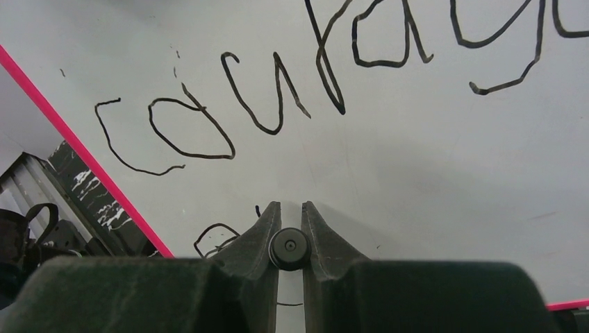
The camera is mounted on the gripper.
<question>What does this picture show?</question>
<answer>A dark gripper is over a white surface with a pink edge and large dark handwriting on it, with some clutter visible off to the left.</answer>
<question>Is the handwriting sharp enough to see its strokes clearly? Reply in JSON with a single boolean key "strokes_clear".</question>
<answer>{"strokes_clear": true}</answer>
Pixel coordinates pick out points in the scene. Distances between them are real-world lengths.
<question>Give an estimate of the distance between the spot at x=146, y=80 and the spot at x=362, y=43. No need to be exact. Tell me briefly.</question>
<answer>About 94 mm, straight-line.</answer>
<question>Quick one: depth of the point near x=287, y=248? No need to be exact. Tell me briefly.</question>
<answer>Approximately 99 mm.</answer>
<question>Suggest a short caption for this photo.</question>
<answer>Gripper above a handwritten board</answer>
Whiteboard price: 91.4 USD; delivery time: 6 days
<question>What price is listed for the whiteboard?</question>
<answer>91.4 USD</answer>
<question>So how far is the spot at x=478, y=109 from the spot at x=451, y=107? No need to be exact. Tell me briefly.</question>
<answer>My estimate is 12 mm.</answer>
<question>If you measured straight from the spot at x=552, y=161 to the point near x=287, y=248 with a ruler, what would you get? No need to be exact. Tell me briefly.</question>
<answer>Around 131 mm, point to point.</answer>
